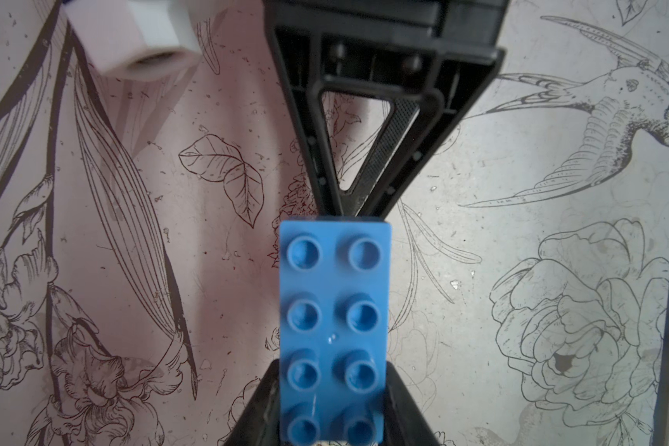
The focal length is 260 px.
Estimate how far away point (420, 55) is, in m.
0.076
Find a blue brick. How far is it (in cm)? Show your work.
Position in the image: (333, 254)
Opposite edges: (335, 220), (335, 440)
Size in the image = 440 - 220 = 220 px
True size ~ 6.3 cm
Distance from the camera = focal length * true size / size in the image = 260 * 6.3 / 220 = 7.4 cm
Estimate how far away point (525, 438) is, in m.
0.193
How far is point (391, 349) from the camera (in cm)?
18.7
